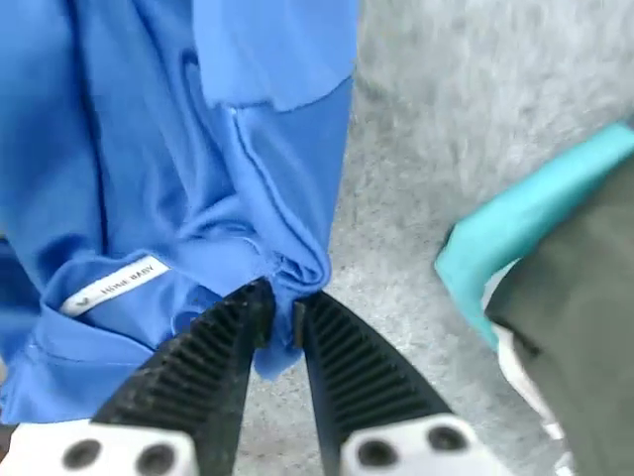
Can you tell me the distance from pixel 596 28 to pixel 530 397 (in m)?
0.160

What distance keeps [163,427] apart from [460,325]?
0.611 ft

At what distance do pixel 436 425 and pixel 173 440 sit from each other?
1.77 inches

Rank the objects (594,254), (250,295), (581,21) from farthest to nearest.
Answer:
(581,21) > (594,254) > (250,295)

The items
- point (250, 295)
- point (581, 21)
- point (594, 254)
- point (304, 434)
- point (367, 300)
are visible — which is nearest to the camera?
point (250, 295)

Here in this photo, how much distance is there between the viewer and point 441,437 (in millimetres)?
78

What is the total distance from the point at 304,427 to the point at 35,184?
190mm

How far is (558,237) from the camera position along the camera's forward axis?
0.155 meters

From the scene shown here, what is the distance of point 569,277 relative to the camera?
14.5cm

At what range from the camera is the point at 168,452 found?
74mm

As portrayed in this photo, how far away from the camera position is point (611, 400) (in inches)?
6.15

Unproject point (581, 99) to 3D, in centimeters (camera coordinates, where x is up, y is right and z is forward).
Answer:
(5.5, 11.2, 18.8)

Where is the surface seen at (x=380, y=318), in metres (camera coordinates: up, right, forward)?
(-0.045, 0.036, 0.233)

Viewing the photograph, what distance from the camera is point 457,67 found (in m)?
0.183

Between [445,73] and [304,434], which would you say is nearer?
[445,73]

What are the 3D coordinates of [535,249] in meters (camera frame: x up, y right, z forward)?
(-0.006, 0.078, 0.158)

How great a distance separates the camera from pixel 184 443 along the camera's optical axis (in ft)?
0.245

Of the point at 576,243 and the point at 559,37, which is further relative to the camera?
the point at 559,37

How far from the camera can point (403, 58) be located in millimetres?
181

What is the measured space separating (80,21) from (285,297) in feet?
0.431

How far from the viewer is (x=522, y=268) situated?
15.5 cm

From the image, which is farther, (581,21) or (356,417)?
(581,21)

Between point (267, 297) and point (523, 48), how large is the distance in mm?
143
